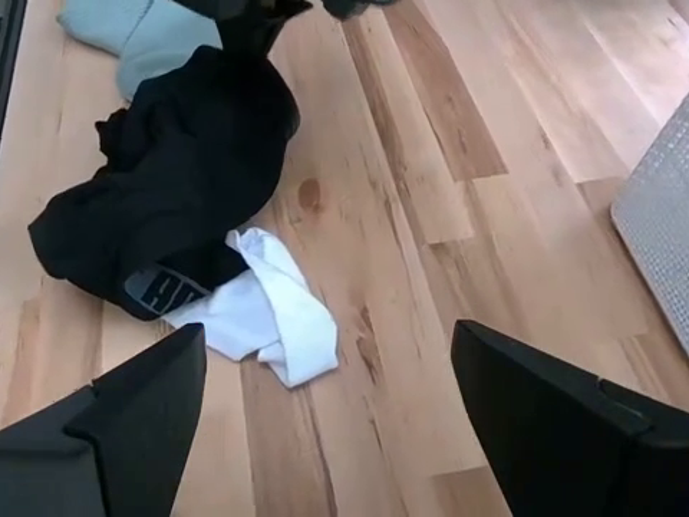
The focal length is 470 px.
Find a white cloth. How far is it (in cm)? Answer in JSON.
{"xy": [263, 315], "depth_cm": 29.3}
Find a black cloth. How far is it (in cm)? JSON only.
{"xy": [129, 230], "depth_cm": 28.0}
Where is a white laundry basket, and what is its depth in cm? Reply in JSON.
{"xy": [678, 207], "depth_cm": 26.8}
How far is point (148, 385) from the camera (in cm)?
7.3
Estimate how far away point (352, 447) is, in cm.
27.1
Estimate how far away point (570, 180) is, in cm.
35.4
